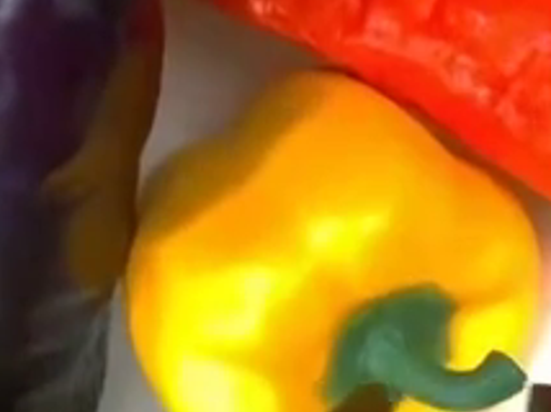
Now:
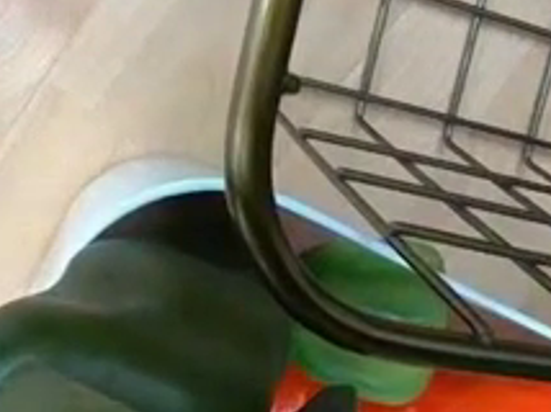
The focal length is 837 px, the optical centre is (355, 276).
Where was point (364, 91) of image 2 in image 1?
out of view
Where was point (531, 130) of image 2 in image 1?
out of view
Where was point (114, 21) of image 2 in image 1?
out of view
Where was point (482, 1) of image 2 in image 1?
out of view
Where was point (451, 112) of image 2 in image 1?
out of view
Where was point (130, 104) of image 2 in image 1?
out of view
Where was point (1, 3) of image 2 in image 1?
out of view
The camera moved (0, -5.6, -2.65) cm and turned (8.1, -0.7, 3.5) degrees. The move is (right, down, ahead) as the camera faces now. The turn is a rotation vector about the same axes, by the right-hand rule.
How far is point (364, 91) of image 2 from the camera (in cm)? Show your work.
Match in image 1: out of view, so can't triangulate
Depth by eye ≈ 21.0 cm
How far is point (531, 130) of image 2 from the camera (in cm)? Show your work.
Match in image 1: out of view, so can't triangulate
Depth by eye ≈ 22.9 cm
